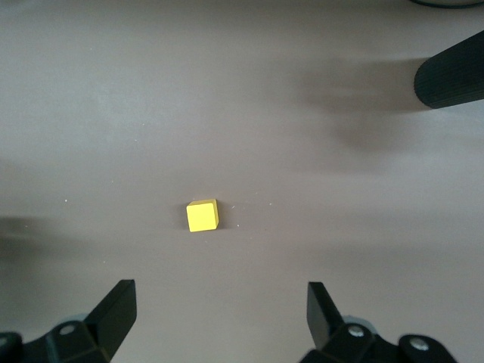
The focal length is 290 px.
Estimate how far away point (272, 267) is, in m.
0.595
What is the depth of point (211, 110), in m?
0.560
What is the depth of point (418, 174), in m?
0.564
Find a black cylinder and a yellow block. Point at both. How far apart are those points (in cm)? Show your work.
Black cylinder: pixel (454, 71), depth ≈ 41.2 cm
Yellow block: pixel (202, 215), depth ≈ 53.2 cm
Offset across the image ≈ 43.3 cm
Depth offset = 53.2 − 41.2 = 12.0 cm
Total distance = √(offset across the image² + depth offset²) = √(43.3² + 12.0²) = 44.9 cm
